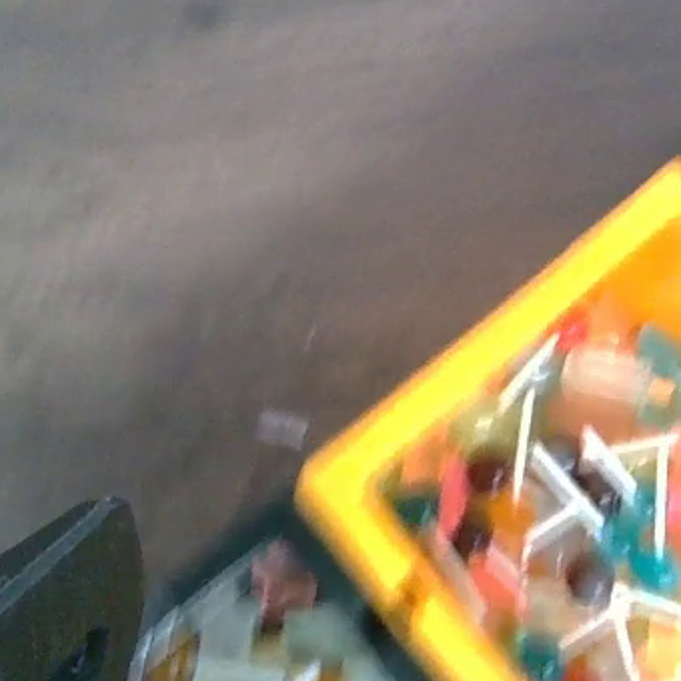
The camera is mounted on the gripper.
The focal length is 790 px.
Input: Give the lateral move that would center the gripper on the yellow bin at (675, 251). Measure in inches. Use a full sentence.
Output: Centering the tool tip on the yellow bin at (675, 251) calls for a sideways translation of 2.6 inches right.
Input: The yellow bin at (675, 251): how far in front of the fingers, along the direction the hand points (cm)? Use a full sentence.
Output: To be level with the yellow bin at (675, 251), the gripper must still advance 11.5 centimetres.
